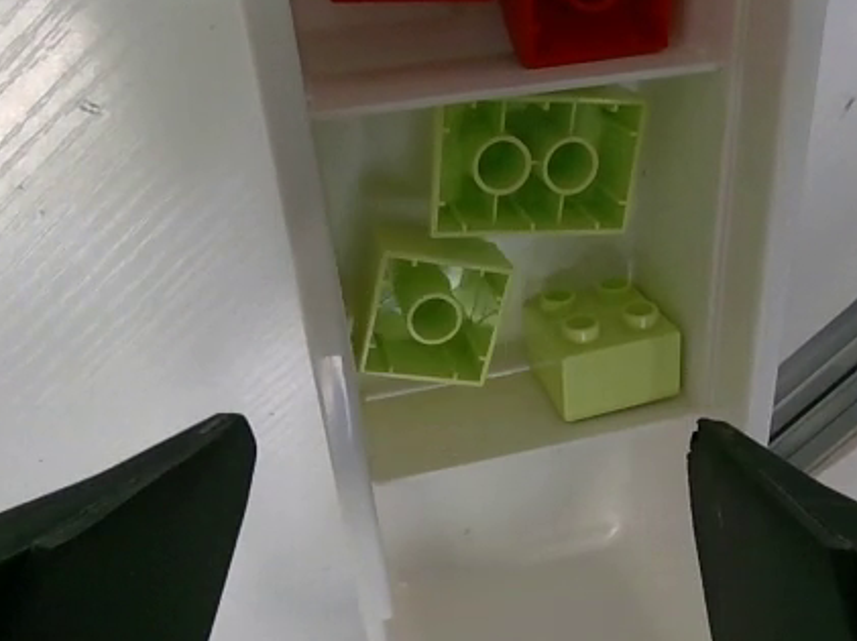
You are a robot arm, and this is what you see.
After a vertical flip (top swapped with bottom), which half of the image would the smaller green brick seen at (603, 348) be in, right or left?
right

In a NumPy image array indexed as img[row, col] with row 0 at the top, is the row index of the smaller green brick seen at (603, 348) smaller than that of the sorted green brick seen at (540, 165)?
no

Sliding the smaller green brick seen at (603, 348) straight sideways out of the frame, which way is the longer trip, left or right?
left

